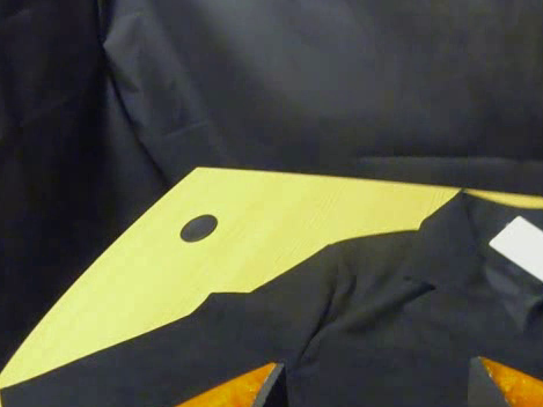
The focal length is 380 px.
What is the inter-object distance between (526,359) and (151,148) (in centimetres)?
81.8

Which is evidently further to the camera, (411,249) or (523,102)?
(523,102)

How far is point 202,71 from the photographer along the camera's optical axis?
683 mm

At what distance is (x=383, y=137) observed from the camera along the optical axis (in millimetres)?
555

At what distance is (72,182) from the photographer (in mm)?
791

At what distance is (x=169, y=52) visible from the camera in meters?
0.691

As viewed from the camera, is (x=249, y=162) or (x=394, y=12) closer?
(x=394, y=12)

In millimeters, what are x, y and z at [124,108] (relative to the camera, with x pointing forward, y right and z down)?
(791, -338, -244)

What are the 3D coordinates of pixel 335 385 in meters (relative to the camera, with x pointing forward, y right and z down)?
(0.224, 0.037, 0.136)

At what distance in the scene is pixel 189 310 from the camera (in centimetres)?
35.9

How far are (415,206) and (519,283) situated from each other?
16.9 centimetres

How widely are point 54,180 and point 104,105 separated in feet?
0.718

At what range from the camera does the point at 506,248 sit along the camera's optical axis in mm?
289

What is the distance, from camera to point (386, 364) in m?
0.229

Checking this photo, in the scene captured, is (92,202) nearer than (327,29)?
No

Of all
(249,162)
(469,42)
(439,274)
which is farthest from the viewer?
(249,162)

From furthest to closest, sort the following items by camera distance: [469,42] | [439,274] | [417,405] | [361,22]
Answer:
[361,22] → [469,42] → [439,274] → [417,405]

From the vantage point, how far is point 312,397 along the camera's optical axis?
221mm

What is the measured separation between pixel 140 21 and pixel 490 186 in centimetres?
73.1

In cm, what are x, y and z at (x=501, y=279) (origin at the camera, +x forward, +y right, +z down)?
(26.0, 18.3, 6.7)

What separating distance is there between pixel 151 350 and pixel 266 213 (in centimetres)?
23.9

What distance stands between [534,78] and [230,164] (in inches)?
23.11

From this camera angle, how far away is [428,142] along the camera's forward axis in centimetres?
51.7
